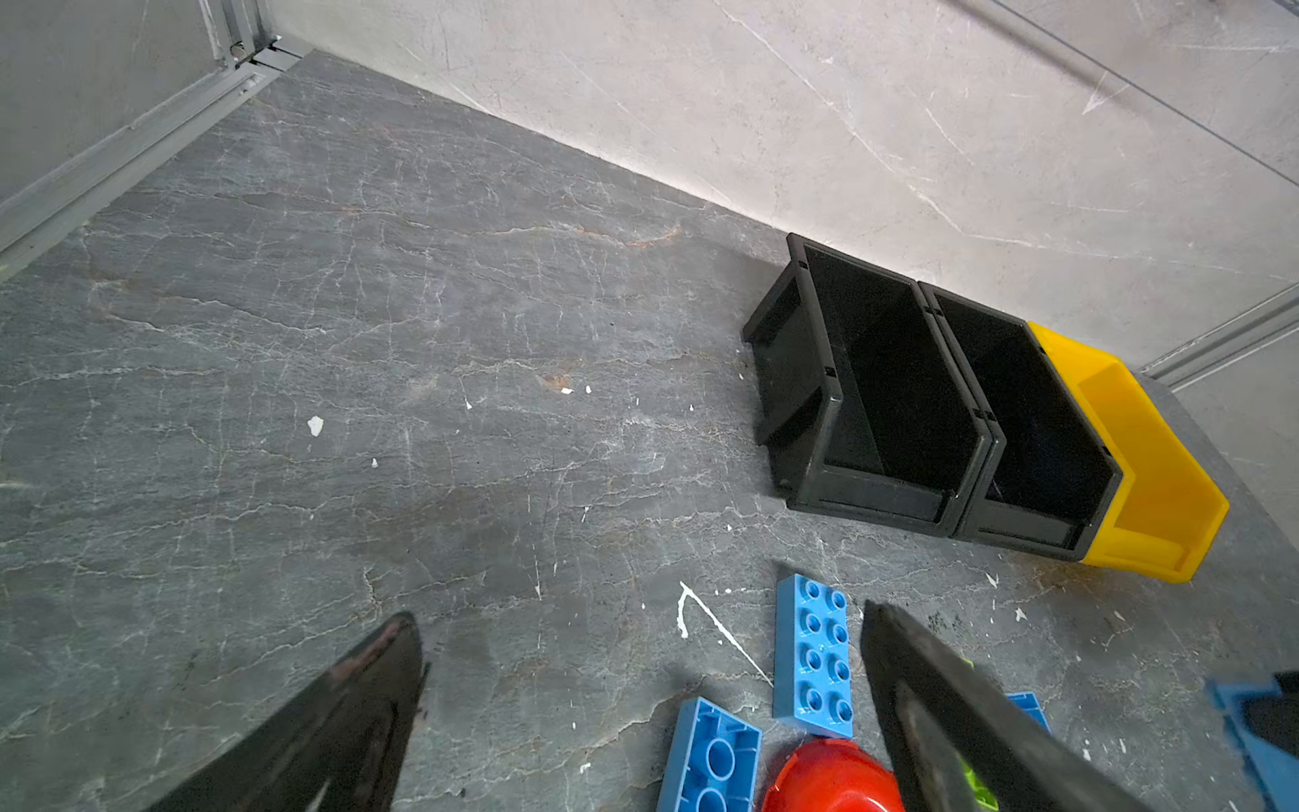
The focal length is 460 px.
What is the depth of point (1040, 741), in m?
0.061
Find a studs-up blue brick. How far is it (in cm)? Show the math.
Pixel: (814, 674)
Edges: (775, 654), (848, 656)
Span in pixels = √((848 - 775)² + (656 - 654)²) = 73 px
Real span ≈ 3.9 cm
Distance = focal length × real span / span in pixels = 460 × 3.9 / 73 = 24.6 cm
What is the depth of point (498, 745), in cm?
18.4
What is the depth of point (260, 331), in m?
0.243
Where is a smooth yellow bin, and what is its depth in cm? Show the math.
Pixel: (1170, 505)
Edges: (1117, 359), (1166, 581)
Span in pixels = √((1166 - 1117)² + (581 - 359)²) = 227 px
Real span ≈ 17.9 cm
Distance = focal length × real span / span in pixels = 460 × 17.9 / 227 = 36.3 cm
